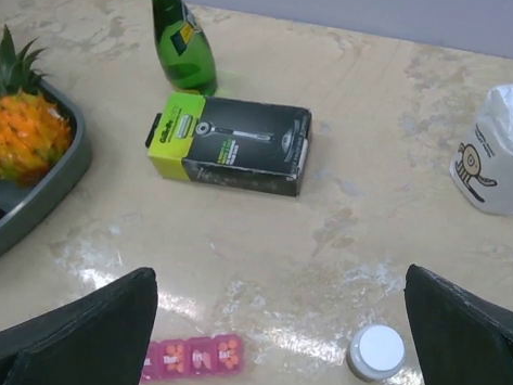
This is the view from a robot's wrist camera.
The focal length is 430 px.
Query: Would you need to slide right to line up with the grey fruit tray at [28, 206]?
(A) No
(B) Yes
Result: A
Query: Along the approach axis only, how far from the fingertips to the cap at [377, 348]?
(A) 148 millimetres
(B) 35 millimetres
(C) 17 millimetres
(D) 72 millimetres
Result: D
Query: Tell me how much farther the gripper must advance to line up with the grey fruit tray.
(A) 243 millimetres
(B) 137 millimetres
(C) 77 millimetres
Result: A
Query: Report the distance the pink pill organiser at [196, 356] lies ahead of the fingertips along the gripper's heading.
(A) 250 millimetres
(B) 95 millimetres
(C) 404 millimetres
(D) 154 millimetres
Result: B
Query: Do I correct left or right to get aligned with the cap at [377, 348]?
(A) left
(B) right
Result: B
Query: does the tool need to go right to center on the pink pill organiser
(A) No
(B) Yes
Result: A
